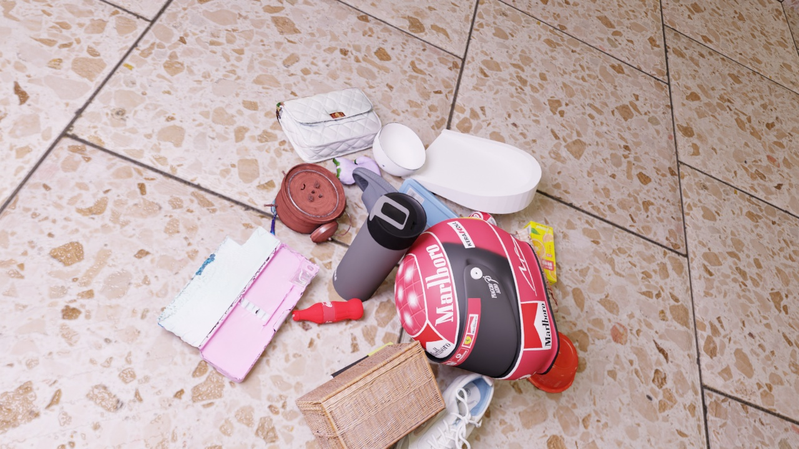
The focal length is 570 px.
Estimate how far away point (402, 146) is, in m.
1.149
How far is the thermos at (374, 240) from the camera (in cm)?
94.2
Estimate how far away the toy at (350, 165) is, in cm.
115.1
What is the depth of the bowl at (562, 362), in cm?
108.3
